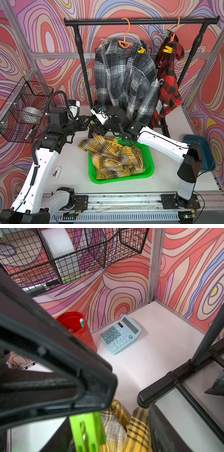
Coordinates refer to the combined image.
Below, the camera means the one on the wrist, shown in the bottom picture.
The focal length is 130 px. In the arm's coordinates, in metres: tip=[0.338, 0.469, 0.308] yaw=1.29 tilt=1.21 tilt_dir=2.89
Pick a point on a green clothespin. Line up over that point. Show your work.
Green clothespin: pixel (87, 431)
Where the gripper would land: (123, 412)
Gap right in the picture ~ -0.015 m
Gap up in the picture ~ -0.017 m
Picture right, in the arm's axes = (cos(yaw), sin(yaw)) = (cos(1.29), sin(1.29)) = (0.277, 0.961)
Picture up, in the arm's axes = (-sin(yaw), cos(yaw)) = (-0.961, 0.277)
Move = gap right * picture right + gap up * picture up = -0.015 * (0.277, 0.961) + (-0.017) * (-0.961, 0.277) = (0.012, -0.019) m
Goal = tip + move = (0.338, 0.469) + (0.012, -0.019) = (0.350, 0.450) m
Length of the move = sqrt(0.012**2 + (-0.019)**2) = 0.022 m
Lined up to begin with (within 0.02 m)? 0.022 >= 0.02, so no
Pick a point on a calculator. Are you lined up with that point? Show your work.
Calculator: pixel (120, 334)
Where the gripper would land: (123, 412)
Gap right in the picture ~ -0.013 m
Gap up in the picture ~ 0.336 m
Picture right, in the arm's axes = (cos(yaw), sin(yaw)) = (cos(1.29), sin(1.29)) = (0.277, 0.961)
Picture up, in the arm's axes = (-sin(yaw), cos(yaw)) = (-0.961, 0.277)
Move = gap right * picture right + gap up * picture up = -0.013 * (0.277, 0.961) + 0.336 * (-0.961, 0.277) = (-0.326, 0.081) m
Goal = tip + move = (0.338, 0.469) + (-0.326, 0.081) = (0.012, 0.550) m
Length of the move = sqrt((-0.326)**2 + 0.081**2) = 0.336 m
Lined up (within 0.02 m)? 0.336 >= 0.02, so no
